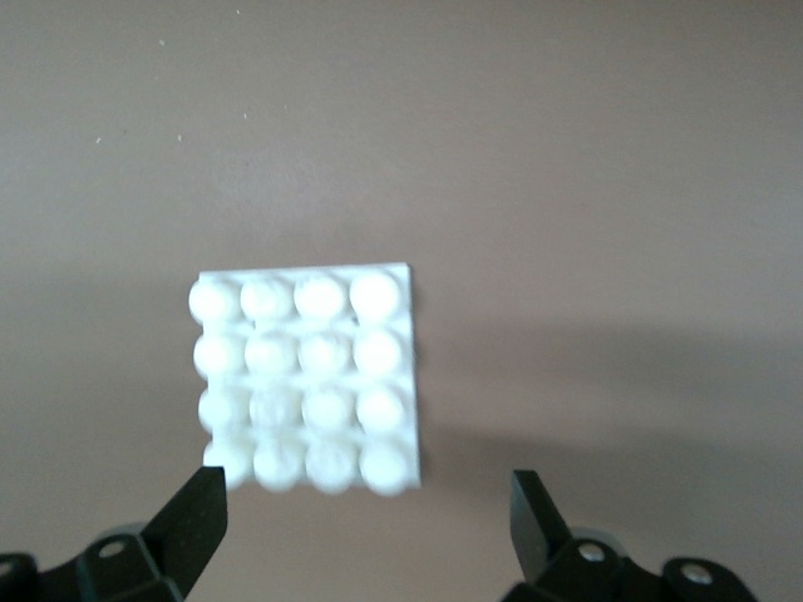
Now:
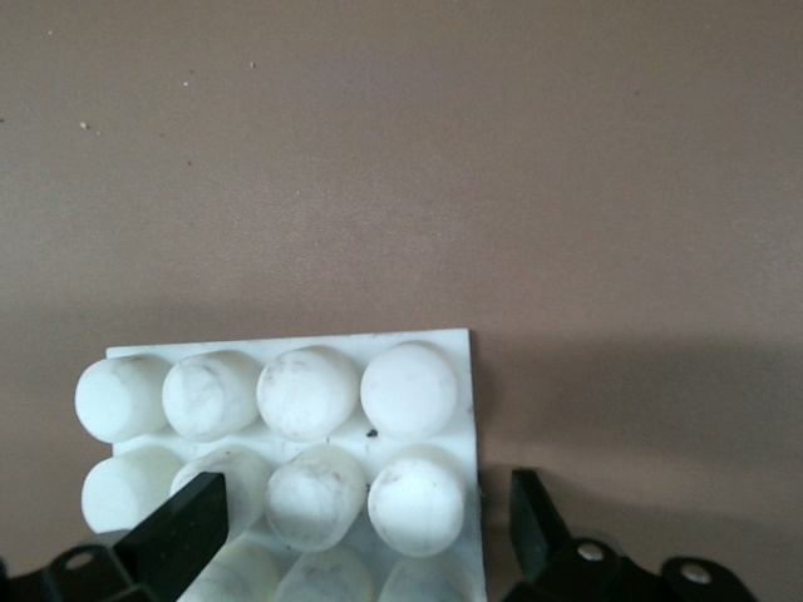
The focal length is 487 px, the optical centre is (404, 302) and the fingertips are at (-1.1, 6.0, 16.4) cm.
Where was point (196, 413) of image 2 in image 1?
[260, 307]
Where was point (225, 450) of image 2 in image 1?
[276, 330]
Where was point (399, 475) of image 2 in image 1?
[369, 338]
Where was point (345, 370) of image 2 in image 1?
[341, 284]
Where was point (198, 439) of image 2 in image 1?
[261, 321]
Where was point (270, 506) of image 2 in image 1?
[301, 355]
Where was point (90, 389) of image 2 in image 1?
[198, 296]
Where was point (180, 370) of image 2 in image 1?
[251, 283]
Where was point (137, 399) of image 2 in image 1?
[226, 300]
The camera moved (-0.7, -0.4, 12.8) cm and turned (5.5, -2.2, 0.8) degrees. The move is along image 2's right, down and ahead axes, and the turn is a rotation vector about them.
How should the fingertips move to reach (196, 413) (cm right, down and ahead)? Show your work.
Same point in image 1: (260, 307)
Lens distortion: small
With the camera's turn undone = (260, 307) rotated by (-5.5, 2.2, -0.8) degrees = (280, 356)
Shift in x = 280 - 196 = 84 px
Pixels from centre = 280 - 404 = -124 px
Depth = (focal length * move right - pixels from centre * move ahead) / shift = (487 * (-0.7) - (-124) * 12.8) / 84 = (-340.9 - (-1587.2)) / 84 = 1246.3 / 84 = 14.8 cm
Right of the camera = (x - centre x) * depth / focal length = (196 - 404) * 14.8 / 487 = -6.3 cm
Down from the camera = (y - centre y) * depth / focal length = (413 - 302) * 14.8 / 487 = 3.4 cm
Offset = (right, down, depth) - fingertips = (-6.3, 3.4, 14.8) - (-1.1, 6.0, 16.4) = (-5.2, -2.6, -1.6) cm
Would closing now pinch that exact spot? no
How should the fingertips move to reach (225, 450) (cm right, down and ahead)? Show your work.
Same point in image 1: (276, 330)
Lens distortion: small
With the camera's turn undone = (276, 330) rotated by (-5.5, 2.2, -0.8) degrees = (295, 378)
Shift in y = 378 - 450 = -72 px
Pixels from centre = 378 - 302 = 76 px
Depth = (focal length * move down - pixels from centre * move ahead) / shift = (487 * (-0.4) - 76 * 12.8) / (-72) = (-194.8 - 972.8) / (-72) = -1167.6 / (-72) = 16.2 cm
Right of the camera = (x - centre x) * depth / focal length = (225 - 404) * 16.2 / 487 = -6.0 cm
Down from the camera = (y - centre y) * depth / focal length = (450 - 302) * 16.2 / 487 = 4.9 cm
Offset = (right, down, depth) - fingertips = (-6.0, 4.9, 16.2) - (-1.1, 6.0, 16.4) = (-4.9, -1.1, -0.2) cm
Would closing now pinch that exact spot? maybe
